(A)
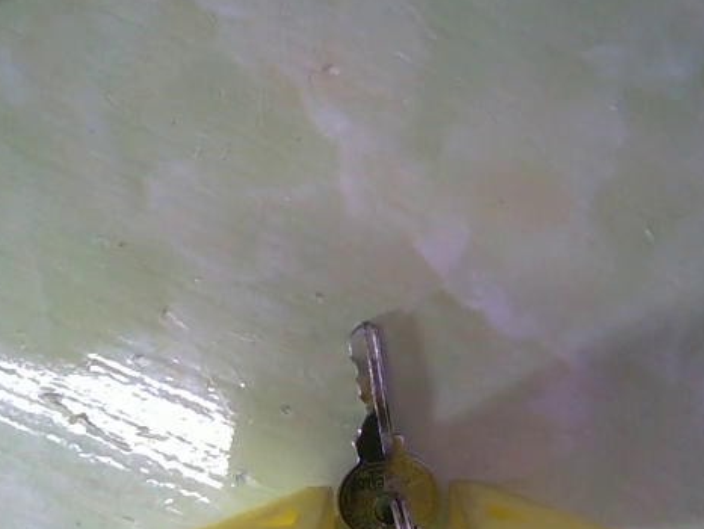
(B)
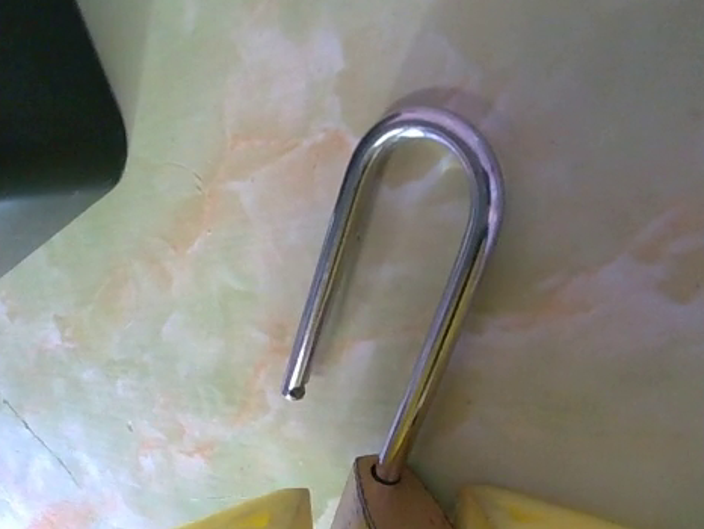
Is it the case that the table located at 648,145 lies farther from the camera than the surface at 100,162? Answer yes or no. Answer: No.
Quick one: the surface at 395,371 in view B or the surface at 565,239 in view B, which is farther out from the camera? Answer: Between the surface at 565,239 in view B and the surface at 395,371 in view B, the one lying at greater depth is the surface at 395,371 in view B.
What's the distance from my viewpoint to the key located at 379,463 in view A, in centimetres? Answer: The key located at 379,463 in view A sits 9.1 centimeters from the camera.
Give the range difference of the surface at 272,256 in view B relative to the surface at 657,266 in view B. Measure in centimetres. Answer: How much farther the surface at 272,256 in view B is than the surface at 657,266 in view B from the camera: 3.8 centimeters.
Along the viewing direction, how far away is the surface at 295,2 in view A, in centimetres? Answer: The surface at 295,2 in view A has a depth from the camera of 8.9 centimeters.
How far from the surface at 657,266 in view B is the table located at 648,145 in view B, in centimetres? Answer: The 3D distance between the table located at 648,145 in view B and the surface at 657,266 in view B comes to 1.4 centimeters.
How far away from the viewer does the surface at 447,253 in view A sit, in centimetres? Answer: The camera is separated from the surface at 447,253 in view A by 9.0 centimeters.
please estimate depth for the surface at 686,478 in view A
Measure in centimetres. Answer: The surface at 686,478 in view A appears at a camera distance of 8.9 centimeters.
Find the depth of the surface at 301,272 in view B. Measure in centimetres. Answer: The distance from the camera to the surface at 301,272 in view B is 10.0 centimeters.
